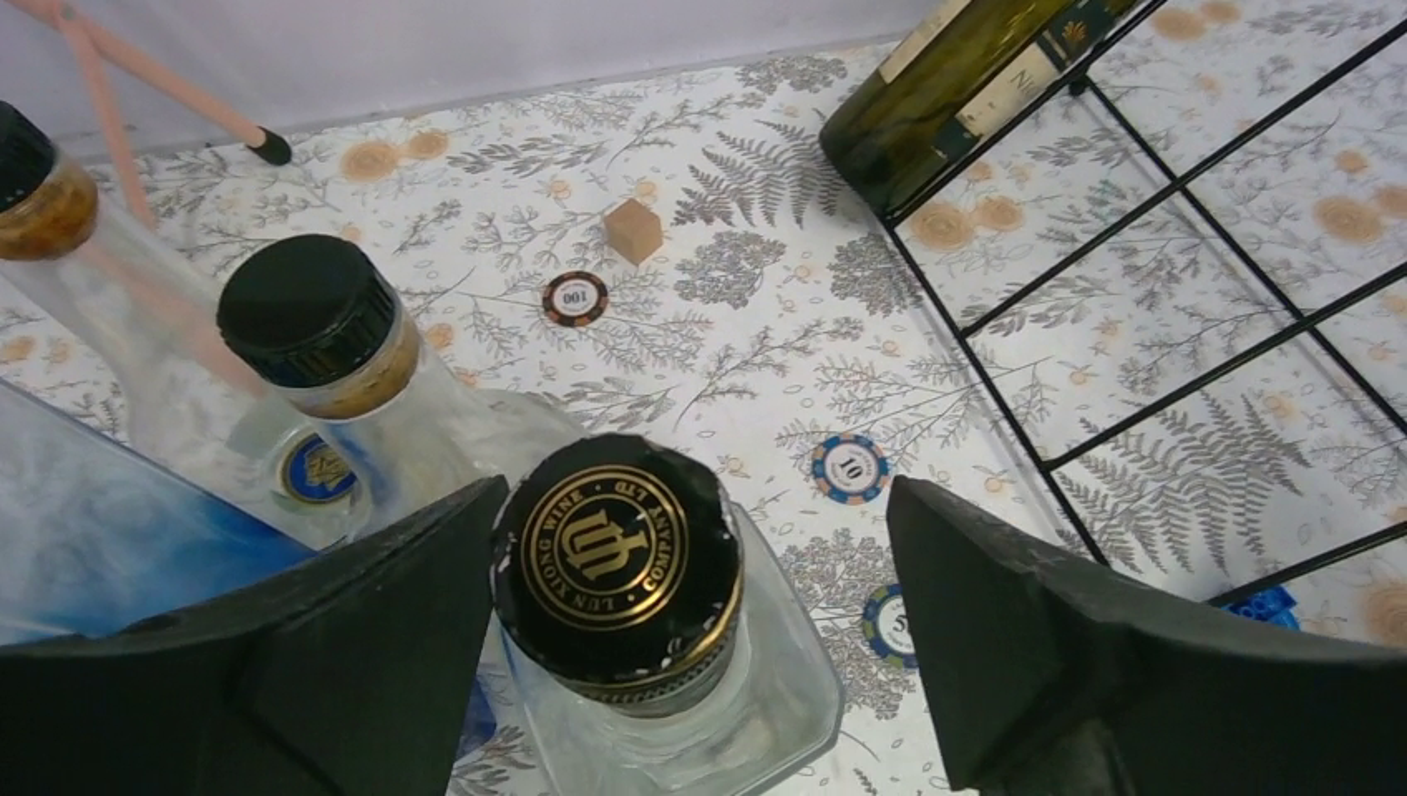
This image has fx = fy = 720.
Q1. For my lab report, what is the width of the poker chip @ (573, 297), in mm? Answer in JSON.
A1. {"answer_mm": 38}

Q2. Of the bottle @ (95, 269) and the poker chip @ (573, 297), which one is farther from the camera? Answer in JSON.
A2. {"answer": "poker chip"}

